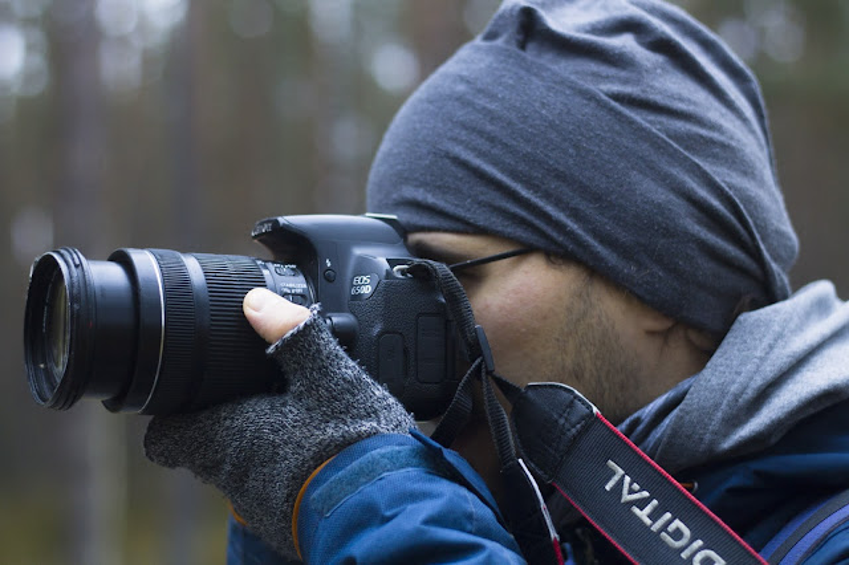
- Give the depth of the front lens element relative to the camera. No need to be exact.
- about 64cm
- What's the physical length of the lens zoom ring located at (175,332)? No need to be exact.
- about 7cm
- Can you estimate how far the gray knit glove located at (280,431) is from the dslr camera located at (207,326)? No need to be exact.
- about 6cm
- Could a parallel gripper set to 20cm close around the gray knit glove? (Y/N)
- Y
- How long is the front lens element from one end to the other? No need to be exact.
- about 6cm
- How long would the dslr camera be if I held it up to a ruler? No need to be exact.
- about 21cm
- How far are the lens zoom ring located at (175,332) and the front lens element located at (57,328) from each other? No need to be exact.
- about 7cm
